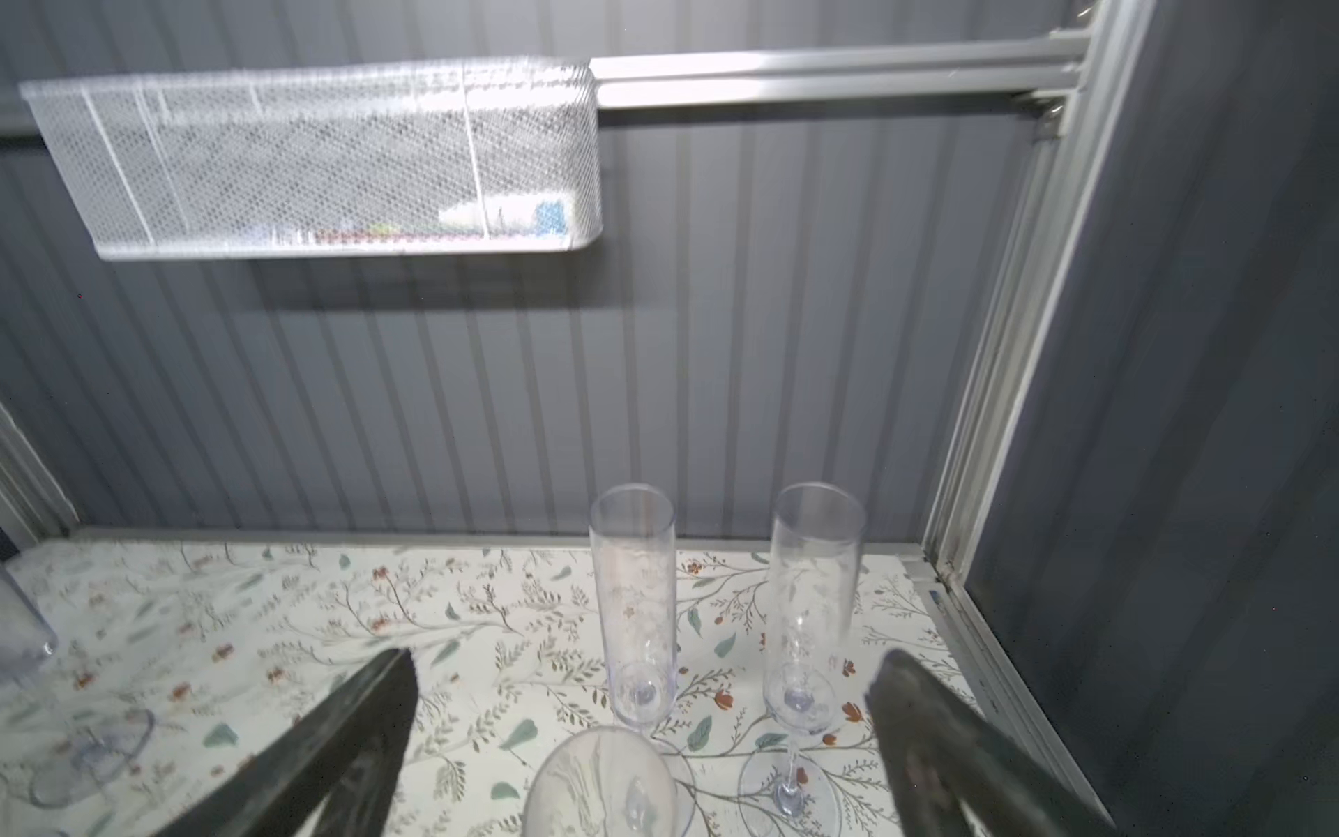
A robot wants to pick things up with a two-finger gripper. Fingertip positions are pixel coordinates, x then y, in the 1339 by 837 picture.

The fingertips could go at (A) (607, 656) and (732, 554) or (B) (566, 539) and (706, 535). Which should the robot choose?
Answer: B

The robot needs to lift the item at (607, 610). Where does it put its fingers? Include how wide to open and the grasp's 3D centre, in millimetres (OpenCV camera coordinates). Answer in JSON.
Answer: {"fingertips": [[575, 560], [695, 549]], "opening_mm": 67, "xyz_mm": [-5, 76, 259]}

